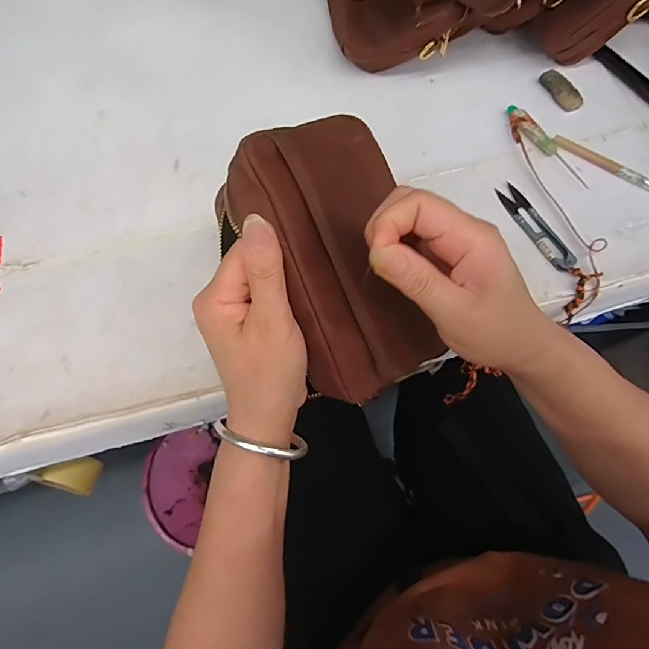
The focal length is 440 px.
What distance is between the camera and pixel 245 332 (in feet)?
0.802

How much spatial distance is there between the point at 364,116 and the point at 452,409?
35.0 cm

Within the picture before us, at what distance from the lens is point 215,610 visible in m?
0.271

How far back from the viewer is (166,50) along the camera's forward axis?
1.647 ft

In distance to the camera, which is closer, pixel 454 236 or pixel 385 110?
pixel 454 236

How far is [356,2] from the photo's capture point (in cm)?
47.9

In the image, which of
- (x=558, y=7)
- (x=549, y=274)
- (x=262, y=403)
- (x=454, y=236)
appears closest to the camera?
(x=454, y=236)

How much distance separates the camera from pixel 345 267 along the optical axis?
0.269 m

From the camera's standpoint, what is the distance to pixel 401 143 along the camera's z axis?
0.445 m

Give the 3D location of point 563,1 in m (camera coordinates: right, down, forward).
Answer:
(0.243, -0.328, 0.447)

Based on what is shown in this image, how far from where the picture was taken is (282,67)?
0.493 m

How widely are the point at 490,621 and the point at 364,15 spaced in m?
0.562

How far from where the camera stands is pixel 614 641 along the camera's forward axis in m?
0.244

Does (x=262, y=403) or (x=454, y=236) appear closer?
(x=454, y=236)

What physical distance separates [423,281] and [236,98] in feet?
1.199

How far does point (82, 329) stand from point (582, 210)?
0.465 metres

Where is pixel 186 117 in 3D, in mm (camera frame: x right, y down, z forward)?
(-146, -218, 465)

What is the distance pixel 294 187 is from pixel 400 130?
0.246 meters

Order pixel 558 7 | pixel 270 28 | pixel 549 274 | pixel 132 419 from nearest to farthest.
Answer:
1. pixel 132 419
2. pixel 549 274
3. pixel 558 7
4. pixel 270 28

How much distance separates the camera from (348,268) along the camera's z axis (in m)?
0.270

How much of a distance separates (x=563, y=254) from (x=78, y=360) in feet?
1.414

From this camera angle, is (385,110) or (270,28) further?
(270,28)

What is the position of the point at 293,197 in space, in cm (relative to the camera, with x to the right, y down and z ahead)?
(-1.8, -7.4, 25.6)
